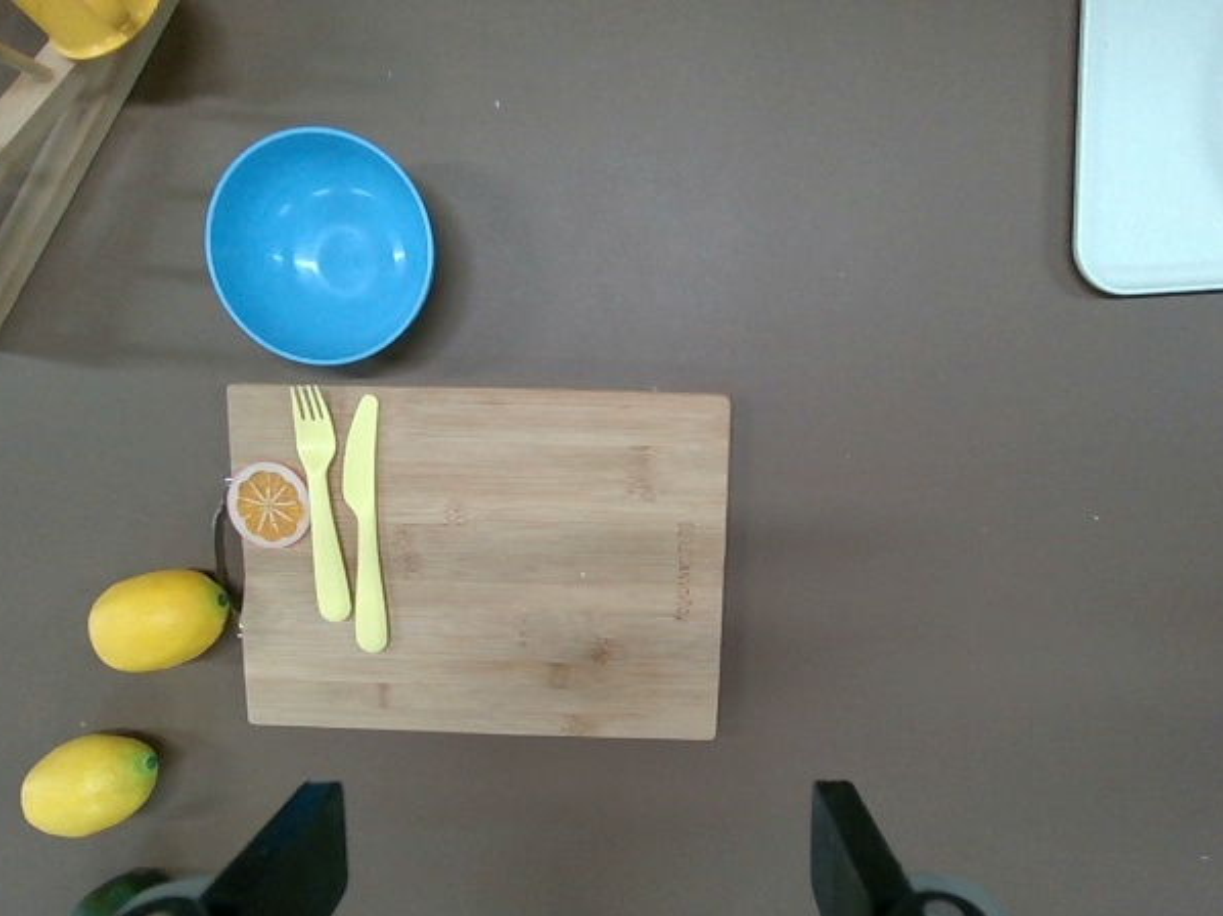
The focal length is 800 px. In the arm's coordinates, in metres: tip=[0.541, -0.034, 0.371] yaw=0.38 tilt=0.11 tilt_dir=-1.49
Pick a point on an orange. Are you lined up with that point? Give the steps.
Orange: pixel (266, 491)
Going straight down, the gripper lands at: (632, 486)
Error right in the image ≈ -0.242 m
Error up in the image ≈ 0.002 m
Image right, in the arm's axes = (cos(yaw), sin(yaw)) = (cos(0.38), sin(0.38)) = (0.929, 0.371)
Image up, in the arm's axes = (-sin(yaw), cos(yaw)) = (-0.371, 0.929)
Move = error right · image right + error up · image up = -0.242 · (0.929, 0.371) + 0.002 · (-0.371, 0.929) = (-0.226, -0.088) m
Goal = tip + move = (0.541, -0.034) + (-0.226, -0.088) = (0.315, -0.122) m
Distance to move = √((-0.226)² + (-0.088)²) = 0.243 m
Lined up (within 0.02 m)? 0.243 ≥ 0.02, so no
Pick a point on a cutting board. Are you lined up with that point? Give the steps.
Cutting board: pixel (553, 520)
Going straight down, the gripper lands at: (632, 486)
Error right in the image ≈ -0.053 m
Error up in the image ≈ -0.022 m
Image right, in the arm's axes = (cos(yaw), sin(yaw)) = (cos(0.38), sin(0.38)) = (0.929, 0.371)
Image up, in the arm's axes = (-sin(yaw), cos(yaw)) = (-0.371, 0.929)
Move = error right · image right + error up · image up = -0.053 · (0.929, 0.371) + (-0.022) · (-0.371, 0.929) = (-0.041, -0.040) m
Goal = tip + move = (0.541, -0.034) + (-0.041, -0.040) = (0.500, -0.074) m
Distance to move = √((-0.041)² + (-0.040)²) = 0.057 m
Lined up (within 0.02 m)? 0.057 ≥ 0.02, so no
